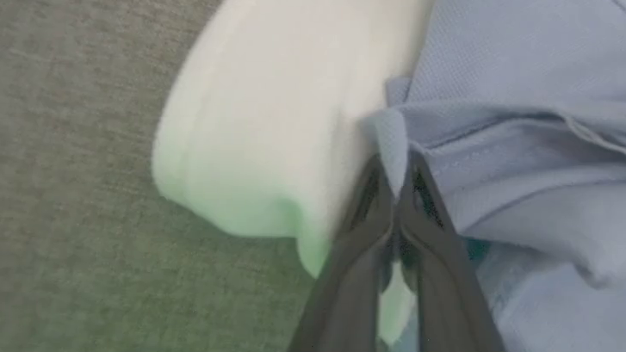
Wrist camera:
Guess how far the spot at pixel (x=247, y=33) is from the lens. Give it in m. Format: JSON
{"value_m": 0.114}
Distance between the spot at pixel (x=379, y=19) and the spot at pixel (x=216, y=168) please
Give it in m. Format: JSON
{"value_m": 0.065}
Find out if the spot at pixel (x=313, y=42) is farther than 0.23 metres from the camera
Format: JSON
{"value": false}
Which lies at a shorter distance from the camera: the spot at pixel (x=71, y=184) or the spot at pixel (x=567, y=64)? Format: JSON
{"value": "spot at pixel (x=71, y=184)"}
